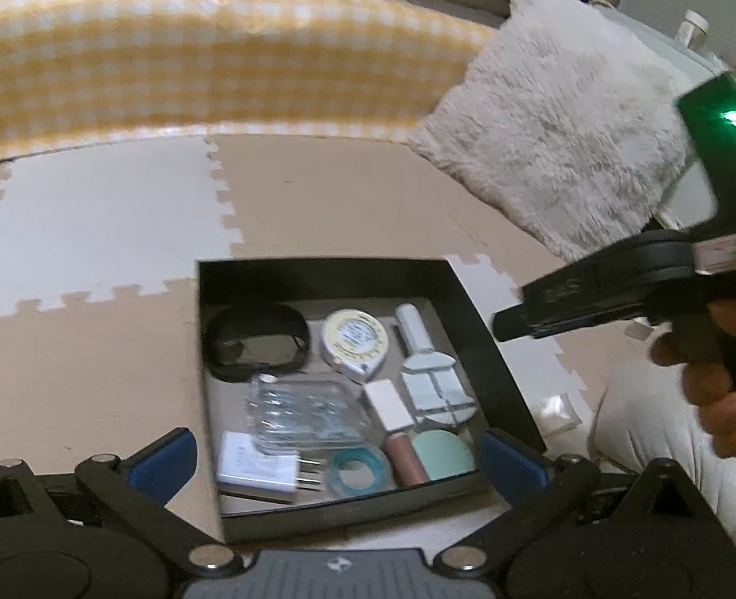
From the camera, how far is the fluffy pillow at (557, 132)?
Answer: 497 mm.
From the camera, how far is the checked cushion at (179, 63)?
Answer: 428 mm.
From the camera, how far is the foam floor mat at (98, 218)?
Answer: 372 mm.
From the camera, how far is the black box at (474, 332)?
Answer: 311 mm.
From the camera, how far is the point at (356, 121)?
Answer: 622 mm.
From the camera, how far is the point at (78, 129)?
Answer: 446 mm.
